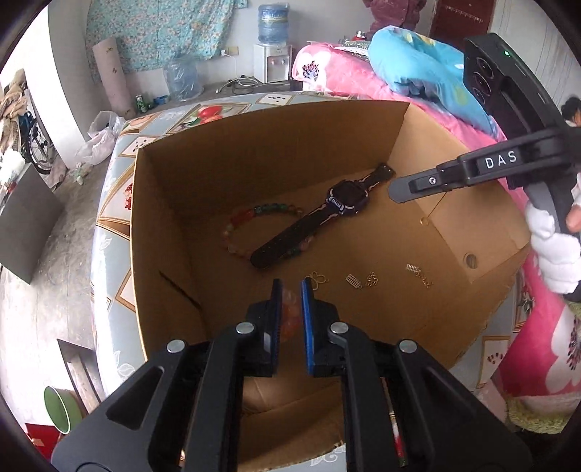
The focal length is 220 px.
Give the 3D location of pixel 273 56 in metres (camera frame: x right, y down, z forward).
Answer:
(-0.155, -1.463, 1.445)

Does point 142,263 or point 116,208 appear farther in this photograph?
point 116,208

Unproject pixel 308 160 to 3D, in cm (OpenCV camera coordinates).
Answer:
(1.8, -8.0, 24.3)

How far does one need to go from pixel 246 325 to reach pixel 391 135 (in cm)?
28.7

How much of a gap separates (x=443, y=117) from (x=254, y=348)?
57.3 centimetres

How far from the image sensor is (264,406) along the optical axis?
143 mm

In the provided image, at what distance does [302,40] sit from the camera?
1481mm

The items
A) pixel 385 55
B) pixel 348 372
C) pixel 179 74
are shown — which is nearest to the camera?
pixel 348 372

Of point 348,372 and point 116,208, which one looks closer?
point 348,372

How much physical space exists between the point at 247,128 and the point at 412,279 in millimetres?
226

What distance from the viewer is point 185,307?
145mm

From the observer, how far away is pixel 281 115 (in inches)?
7.32

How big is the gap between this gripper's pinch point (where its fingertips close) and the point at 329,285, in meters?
0.09

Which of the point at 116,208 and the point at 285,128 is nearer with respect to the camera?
the point at 285,128

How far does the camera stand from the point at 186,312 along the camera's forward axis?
141mm

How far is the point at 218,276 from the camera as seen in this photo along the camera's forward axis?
204 mm

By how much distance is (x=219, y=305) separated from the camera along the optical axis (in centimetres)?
19.0

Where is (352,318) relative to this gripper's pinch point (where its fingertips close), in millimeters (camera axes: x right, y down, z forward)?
(55, 46, 60)

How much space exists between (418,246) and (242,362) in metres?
0.24

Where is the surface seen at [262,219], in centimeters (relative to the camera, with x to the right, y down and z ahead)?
(-3.3, -1.4, 24.4)

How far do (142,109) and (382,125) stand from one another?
195.7cm

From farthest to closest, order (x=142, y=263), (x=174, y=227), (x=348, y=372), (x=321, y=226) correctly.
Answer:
(x=321, y=226) → (x=174, y=227) → (x=142, y=263) → (x=348, y=372)

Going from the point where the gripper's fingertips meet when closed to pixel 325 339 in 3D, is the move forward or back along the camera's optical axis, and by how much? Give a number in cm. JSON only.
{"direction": "back", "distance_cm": 5.4}

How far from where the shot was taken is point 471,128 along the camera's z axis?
0.40 meters

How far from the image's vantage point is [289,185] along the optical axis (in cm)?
26.2

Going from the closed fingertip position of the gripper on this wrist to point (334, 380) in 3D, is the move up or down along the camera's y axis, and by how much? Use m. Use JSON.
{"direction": "down", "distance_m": 0.092}

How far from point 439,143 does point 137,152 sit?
30.7cm
